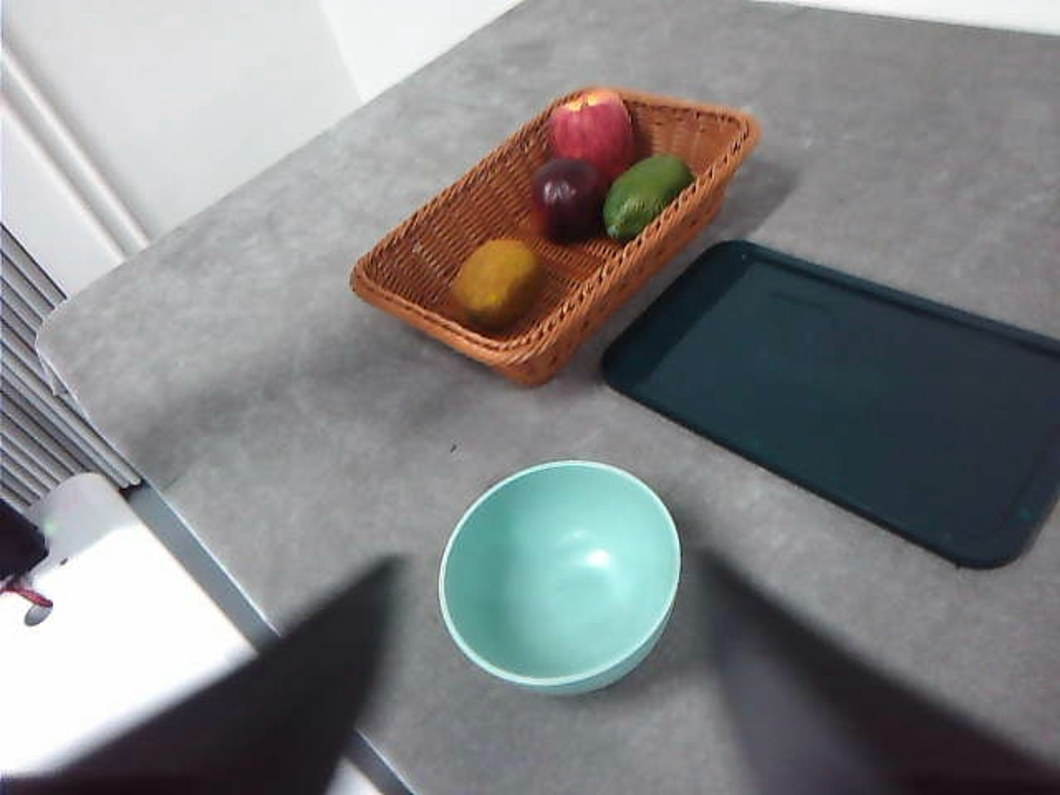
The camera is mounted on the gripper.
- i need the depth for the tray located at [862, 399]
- 44.5 cm
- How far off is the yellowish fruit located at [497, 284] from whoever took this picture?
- 51.4 cm
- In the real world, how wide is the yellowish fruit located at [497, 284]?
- 6.5 cm
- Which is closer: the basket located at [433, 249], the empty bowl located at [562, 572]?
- The empty bowl
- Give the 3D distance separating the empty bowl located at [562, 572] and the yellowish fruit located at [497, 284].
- 20.6 cm
